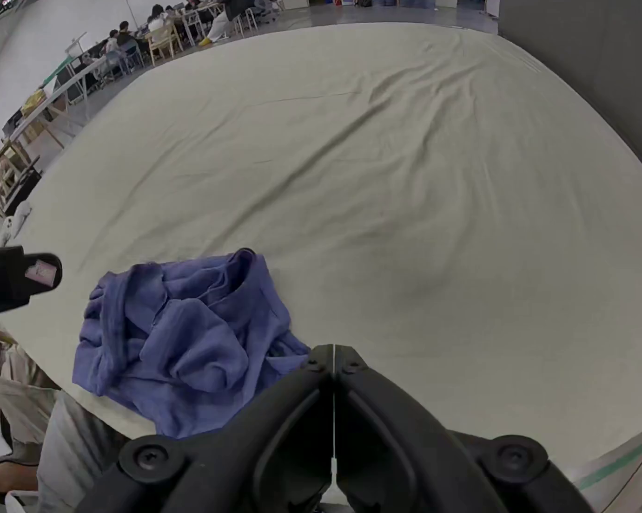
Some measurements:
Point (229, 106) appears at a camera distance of 51 centimetres.
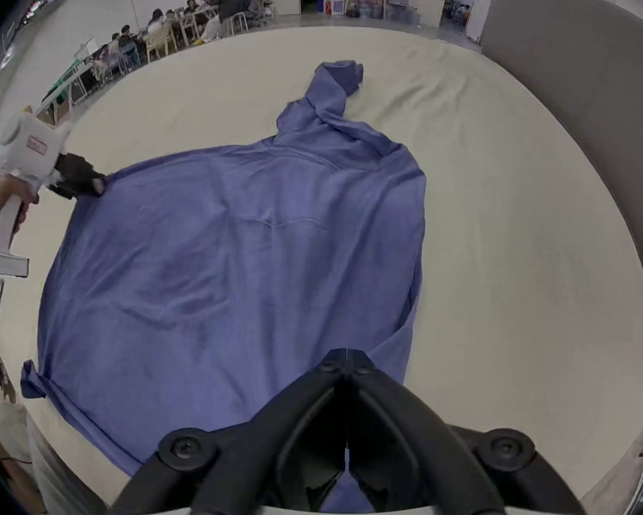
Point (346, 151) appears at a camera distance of 25 centimetres.
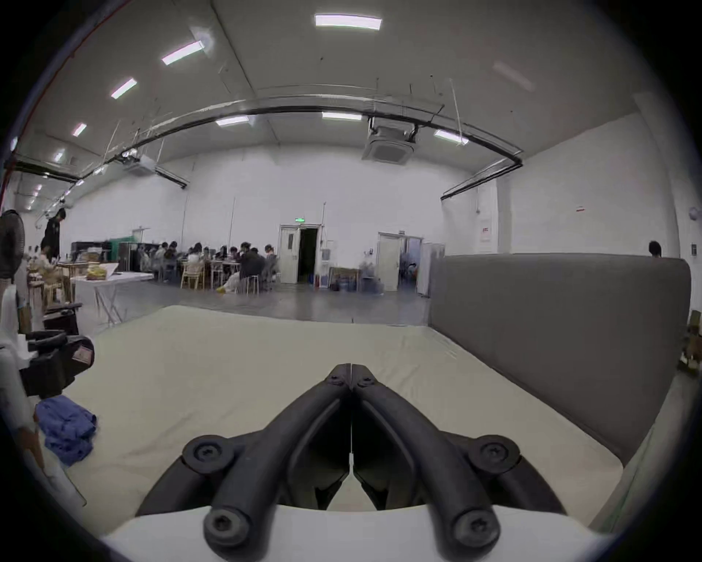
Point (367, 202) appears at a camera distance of 719 centimetres.
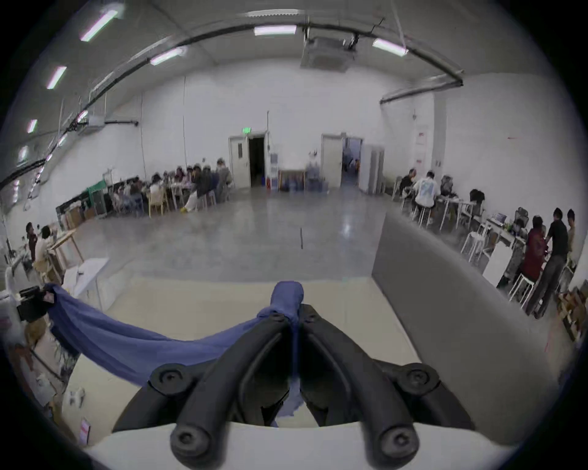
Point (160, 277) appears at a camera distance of 182 centimetres.
